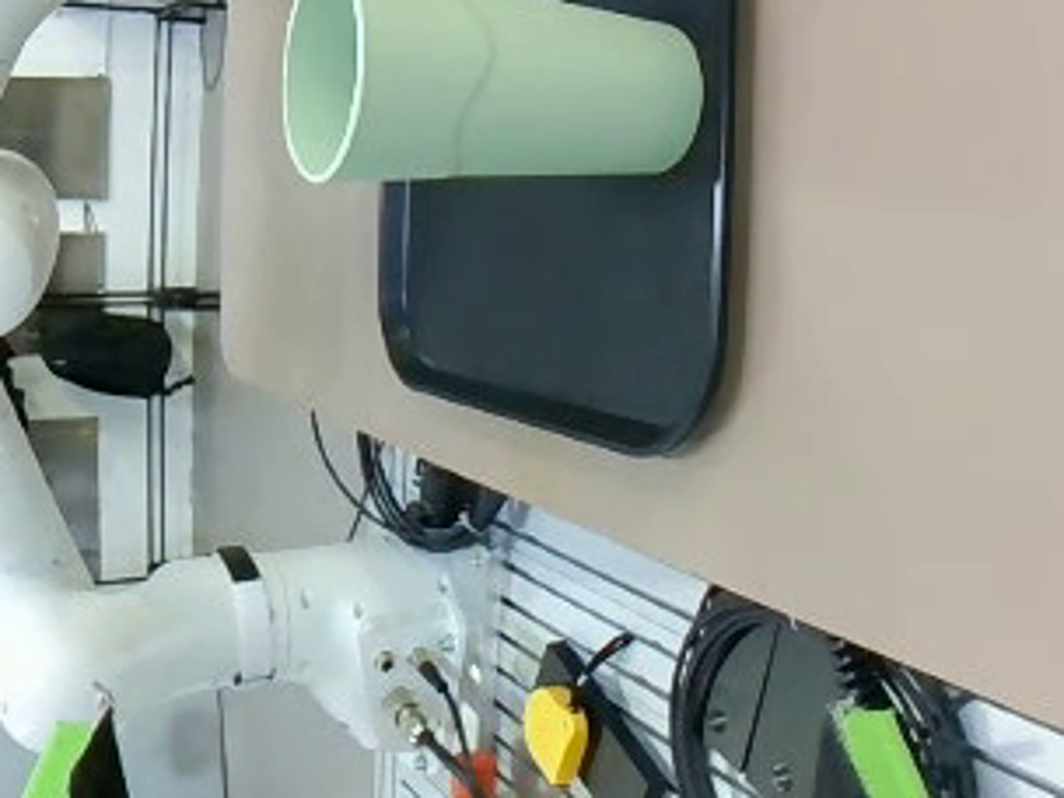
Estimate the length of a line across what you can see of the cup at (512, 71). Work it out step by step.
Actual span: about 17.4 cm
Edge pixels: (281, 71), (701, 71)
Apparent span = 701 - 281 = 420 px
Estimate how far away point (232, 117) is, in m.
1.13
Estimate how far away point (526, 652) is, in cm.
95.8
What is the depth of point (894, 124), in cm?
41.8
